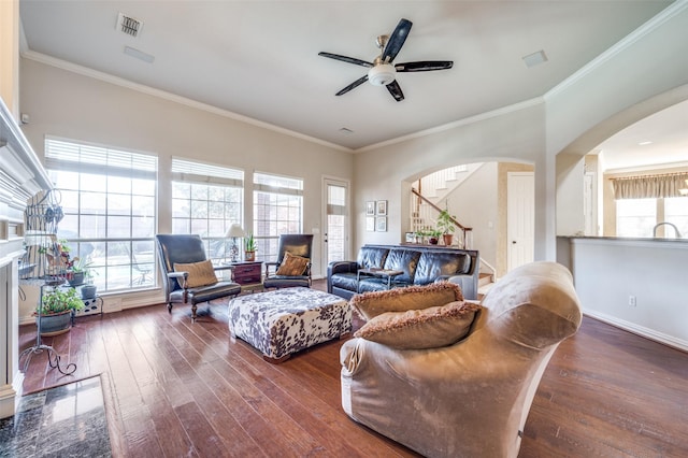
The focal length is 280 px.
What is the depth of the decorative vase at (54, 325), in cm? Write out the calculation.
Edges: (39, 323), (72, 323)
True size ≈ 34.3 cm
Size in pixels = 72 - 39 = 33 px
Depth = focal length × true size / size in pixels = 280 × 34.3 / 33 = 291.0 cm
